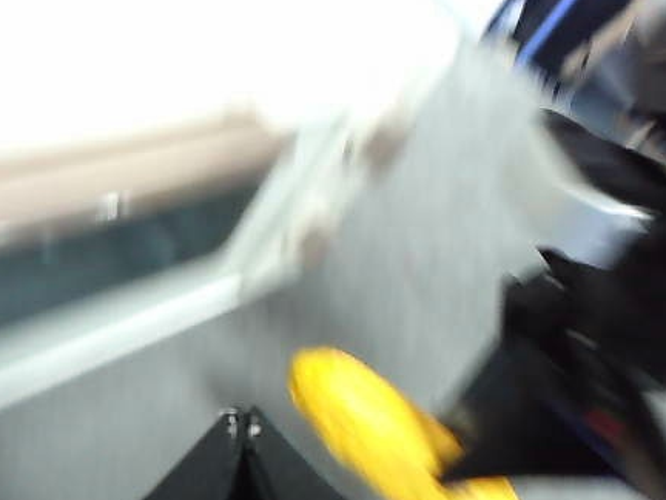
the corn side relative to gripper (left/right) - Right
